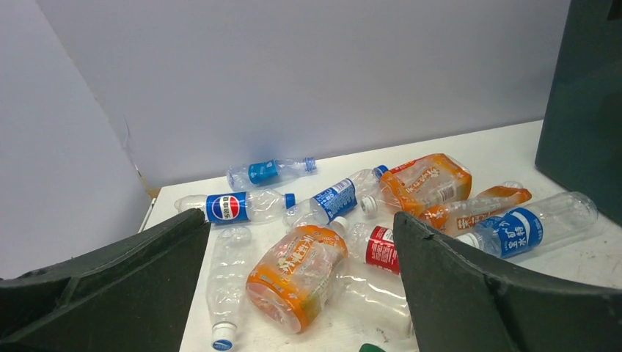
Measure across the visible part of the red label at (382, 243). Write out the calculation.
Physical size ~ 5.9 cm
Edges: (382, 227), (382, 268)
Size in the image = 268 - 227 = 41 px
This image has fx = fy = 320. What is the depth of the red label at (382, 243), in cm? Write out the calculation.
Depth = focal length * physical size / size in the image = 320 * 5.9 / 41 = 46.0 cm
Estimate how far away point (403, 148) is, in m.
0.749
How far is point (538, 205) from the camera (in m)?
0.476
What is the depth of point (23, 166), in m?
0.450
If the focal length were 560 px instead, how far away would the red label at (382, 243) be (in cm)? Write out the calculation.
Depth = focal length * physical size / size in the image = 560 * 5.9 / 41 = 80.6 cm
